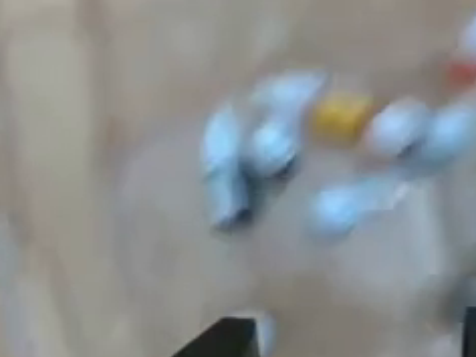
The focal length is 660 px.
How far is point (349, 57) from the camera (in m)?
0.296
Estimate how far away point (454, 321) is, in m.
0.283
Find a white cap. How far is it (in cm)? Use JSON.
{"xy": [402, 124], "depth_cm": 29.3}
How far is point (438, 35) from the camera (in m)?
0.297
